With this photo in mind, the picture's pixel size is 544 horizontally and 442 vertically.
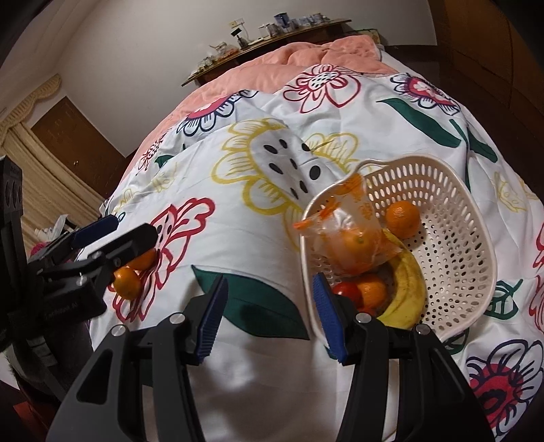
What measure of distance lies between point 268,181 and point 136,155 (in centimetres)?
146.7

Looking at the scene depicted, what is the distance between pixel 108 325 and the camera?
180mm

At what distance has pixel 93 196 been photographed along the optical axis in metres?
2.446

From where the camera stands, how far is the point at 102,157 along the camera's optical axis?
2708 millimetres

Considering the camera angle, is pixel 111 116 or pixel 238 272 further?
pixel 111 116

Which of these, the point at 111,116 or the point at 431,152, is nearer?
the point at 431,152

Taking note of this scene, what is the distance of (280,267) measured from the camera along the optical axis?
0.541ft

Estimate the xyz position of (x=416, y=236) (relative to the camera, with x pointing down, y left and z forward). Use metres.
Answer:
(0.013, -0.161, 0.190)

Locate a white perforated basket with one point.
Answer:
[458, 238]

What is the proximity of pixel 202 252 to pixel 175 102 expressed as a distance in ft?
10.644

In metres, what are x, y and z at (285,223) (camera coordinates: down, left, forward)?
(-0.001, -0.015, 0.200)

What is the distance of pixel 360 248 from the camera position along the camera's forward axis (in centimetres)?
16.6

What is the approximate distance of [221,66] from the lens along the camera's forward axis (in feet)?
5.751

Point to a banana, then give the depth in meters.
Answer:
(406,289), 0.151 meters

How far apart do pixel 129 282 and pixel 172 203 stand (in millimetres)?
120

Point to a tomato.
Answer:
[346, 292]

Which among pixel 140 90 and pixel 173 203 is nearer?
pixel 173 203

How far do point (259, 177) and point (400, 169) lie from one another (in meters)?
0.149

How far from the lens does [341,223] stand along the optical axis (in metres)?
0.170

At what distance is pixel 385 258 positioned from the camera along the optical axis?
0.549ft
